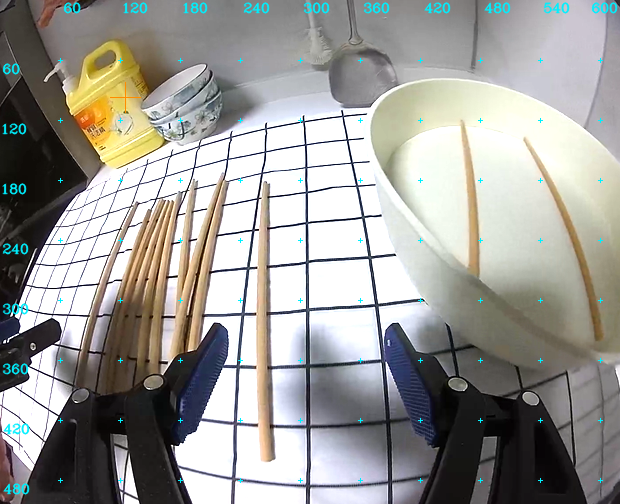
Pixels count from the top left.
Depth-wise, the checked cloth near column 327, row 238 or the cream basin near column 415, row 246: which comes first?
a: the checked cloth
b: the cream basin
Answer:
b
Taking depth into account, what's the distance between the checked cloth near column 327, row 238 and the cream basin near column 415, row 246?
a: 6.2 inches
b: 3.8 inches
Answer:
b
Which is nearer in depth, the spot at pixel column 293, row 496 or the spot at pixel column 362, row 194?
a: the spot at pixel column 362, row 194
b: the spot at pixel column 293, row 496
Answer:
b
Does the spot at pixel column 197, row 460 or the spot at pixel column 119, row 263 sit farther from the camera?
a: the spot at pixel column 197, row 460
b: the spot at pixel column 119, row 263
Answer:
b
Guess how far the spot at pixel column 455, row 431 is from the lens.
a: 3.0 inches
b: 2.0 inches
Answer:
b
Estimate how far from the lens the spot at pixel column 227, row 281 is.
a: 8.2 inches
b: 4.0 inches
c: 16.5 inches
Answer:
a
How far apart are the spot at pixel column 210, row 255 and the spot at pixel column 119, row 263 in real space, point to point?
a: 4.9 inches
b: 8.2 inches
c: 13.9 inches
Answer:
a
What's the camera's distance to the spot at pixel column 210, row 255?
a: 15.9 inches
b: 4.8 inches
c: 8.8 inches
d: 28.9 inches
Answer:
c
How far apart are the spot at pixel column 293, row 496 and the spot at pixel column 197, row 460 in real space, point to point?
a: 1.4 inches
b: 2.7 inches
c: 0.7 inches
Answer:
b
